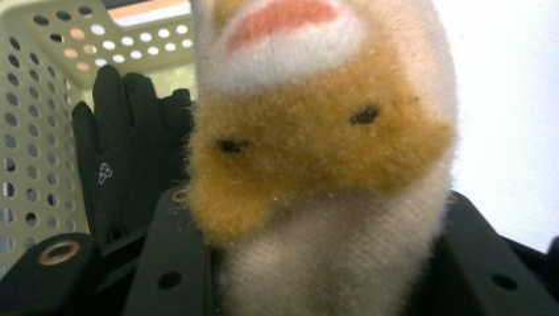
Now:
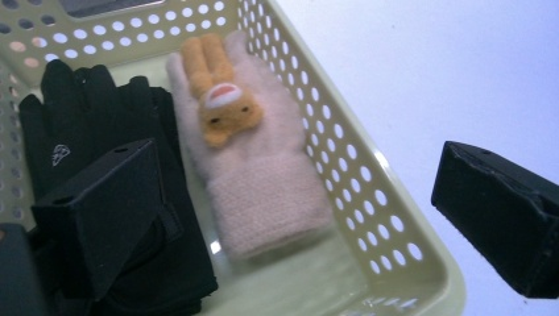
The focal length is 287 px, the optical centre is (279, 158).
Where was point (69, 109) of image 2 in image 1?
[114, 126]
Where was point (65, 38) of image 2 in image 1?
[113, 45]
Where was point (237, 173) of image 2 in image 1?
hidden
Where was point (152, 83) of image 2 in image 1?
[193, 94]
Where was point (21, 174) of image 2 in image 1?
[73, 185]
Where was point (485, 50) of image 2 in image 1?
out of view
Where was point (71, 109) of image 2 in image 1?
[117, 126]
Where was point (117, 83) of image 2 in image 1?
[161, 93]
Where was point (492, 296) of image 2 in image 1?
out of view
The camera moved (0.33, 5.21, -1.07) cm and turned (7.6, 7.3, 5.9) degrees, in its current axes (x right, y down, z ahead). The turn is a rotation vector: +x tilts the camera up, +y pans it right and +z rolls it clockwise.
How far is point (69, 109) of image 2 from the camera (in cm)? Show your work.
In image 1: (114, 126)
Lens distortion: small
With the camera's turn undone = (114, 126) rotated by (-7.6, -7.3, -5.9) degrees = (61, 184)
Shift in y = 184 - 109 = 75 px
Pixels from centre = 184 - 158 = 26 px
Depth = (focal length × move down - pixels from centre × move ahead) / shift = (287 × 5.21 - 26 × (-1.07)) / 75 = (1495.27 - (-27.82)) / 75 = 1523.09 / 75 = 20.3 cm
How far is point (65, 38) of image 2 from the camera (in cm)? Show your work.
In image 1: (113, 45)
Lens distortion: small
With the camera's turn undone = (113, 45) rotated by (-7.6, -7.3, -5.9) degrees = (59, 99)
Shift in y = 99 - 38 = 61 px
Pixels from centre = 99 - 158 = -59 px
Depth = (focal length × move down - pixels from centre × move ahead) / shift = (287 × 5.21 - (-59) × (-1.07)) / 61 = (1495.27 - 63.13) / 61 = 1432.14 / 61 = 23.5 cm
